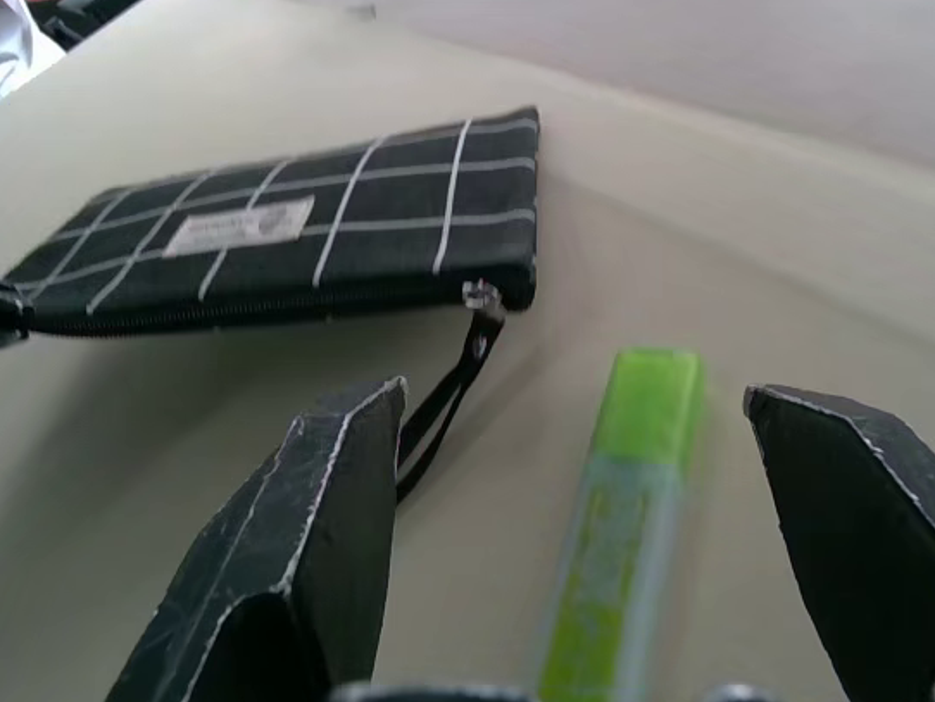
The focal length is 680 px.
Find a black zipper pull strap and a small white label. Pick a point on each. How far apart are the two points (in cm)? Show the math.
Black zipper pull strap: at (7, 313), depth ≈ 21.6 cm
Small white label: at (280, 221), depth ≈ 22.2 cm
Gap across the image ≈ 9.2 cm
Depth gap = 22.2 − 21.6 = 0.6 cm
Straight-line distance = √(gap across the image² + depth gap²) = √(9.2² + 0.6²) = 9.2 cm
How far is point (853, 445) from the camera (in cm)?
7.4
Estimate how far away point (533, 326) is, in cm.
19.7
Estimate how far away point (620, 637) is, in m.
0.125
